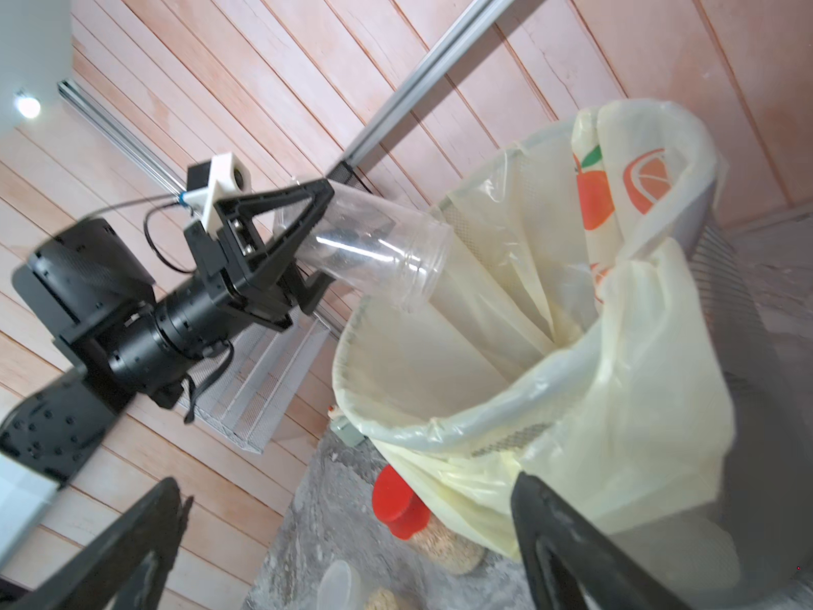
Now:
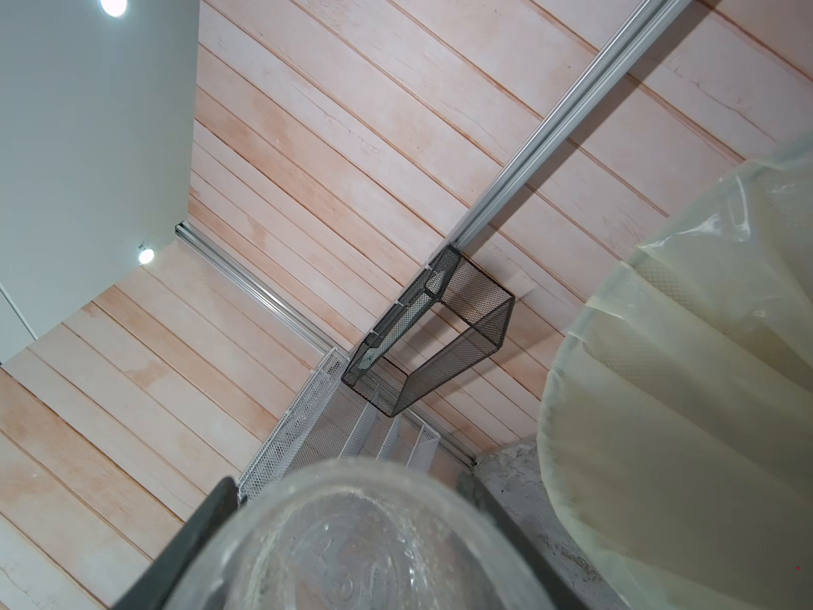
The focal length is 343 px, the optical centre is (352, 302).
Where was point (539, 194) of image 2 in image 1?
[422, 126]
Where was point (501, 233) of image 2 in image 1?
[390, 156]
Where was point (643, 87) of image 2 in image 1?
[507, 43]
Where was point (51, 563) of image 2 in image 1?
out of view
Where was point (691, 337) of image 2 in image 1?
[465, 265]
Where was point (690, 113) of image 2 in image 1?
[537, 77]
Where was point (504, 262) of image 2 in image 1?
[392, 184]
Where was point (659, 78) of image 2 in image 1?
[518, 38]
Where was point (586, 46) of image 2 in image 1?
out of view
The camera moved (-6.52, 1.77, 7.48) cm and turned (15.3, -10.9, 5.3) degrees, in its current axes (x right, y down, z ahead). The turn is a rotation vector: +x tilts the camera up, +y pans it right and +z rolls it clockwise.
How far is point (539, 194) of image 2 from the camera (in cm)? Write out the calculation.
In image 1: (422, 126)
Lens distortion: small, but non-square pixels can throw off triangulation
Estimated depth ≈ 47.1 cm
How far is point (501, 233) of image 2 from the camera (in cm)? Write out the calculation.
In image 1: (390, 156)
Lens distortion: small, but non-square pixels can throw off triangulation
Estimated depth ≈ 52.3 cm
